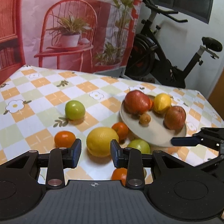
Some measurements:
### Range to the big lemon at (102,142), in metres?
~0.224 metres.

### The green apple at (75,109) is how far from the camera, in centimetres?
~29.5 centimetres.

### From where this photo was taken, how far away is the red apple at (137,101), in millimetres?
~322 millimetres.

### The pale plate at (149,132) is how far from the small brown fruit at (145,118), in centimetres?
~3.7 centimetres.

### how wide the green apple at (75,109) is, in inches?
~1.9 inches.

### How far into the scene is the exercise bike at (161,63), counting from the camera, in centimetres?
~117.7 centimetres.

